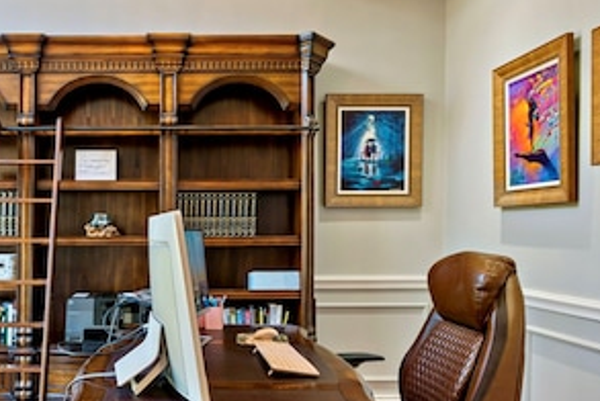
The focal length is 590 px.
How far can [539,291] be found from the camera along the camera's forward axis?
316cm

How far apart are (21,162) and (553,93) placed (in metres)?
2.68

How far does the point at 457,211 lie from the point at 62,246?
2488mm

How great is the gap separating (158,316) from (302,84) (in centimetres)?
252

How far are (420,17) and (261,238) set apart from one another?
70.8 inches

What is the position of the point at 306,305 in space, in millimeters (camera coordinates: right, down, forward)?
(18, 636, 3575)

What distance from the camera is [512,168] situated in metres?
3.34

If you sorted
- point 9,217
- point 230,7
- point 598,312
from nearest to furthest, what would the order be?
point 598,312 → point 9,217 → point 230,7

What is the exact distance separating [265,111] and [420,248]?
135 centimetres

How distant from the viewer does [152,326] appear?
4.81 ft

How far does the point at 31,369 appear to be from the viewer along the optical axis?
291 centimetres

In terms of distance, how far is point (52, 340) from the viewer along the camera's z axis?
342 cm

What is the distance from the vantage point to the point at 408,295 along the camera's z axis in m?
4.07

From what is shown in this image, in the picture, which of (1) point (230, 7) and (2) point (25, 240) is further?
(1) point (230, 7)

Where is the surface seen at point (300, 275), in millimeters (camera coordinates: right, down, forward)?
(-20, 456, 3605)

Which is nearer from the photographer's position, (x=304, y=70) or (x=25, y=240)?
(x=25, y=240)

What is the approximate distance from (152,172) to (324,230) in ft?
3.88

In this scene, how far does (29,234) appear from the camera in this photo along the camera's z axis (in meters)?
3.27

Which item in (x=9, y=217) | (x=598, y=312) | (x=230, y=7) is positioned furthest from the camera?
(x=230, y=7)

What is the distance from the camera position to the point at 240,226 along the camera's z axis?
3.66m

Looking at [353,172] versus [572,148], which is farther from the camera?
[353,172]

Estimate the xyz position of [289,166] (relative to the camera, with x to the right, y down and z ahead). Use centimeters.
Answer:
(-9, -21, 391)

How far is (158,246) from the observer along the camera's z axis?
1.29m
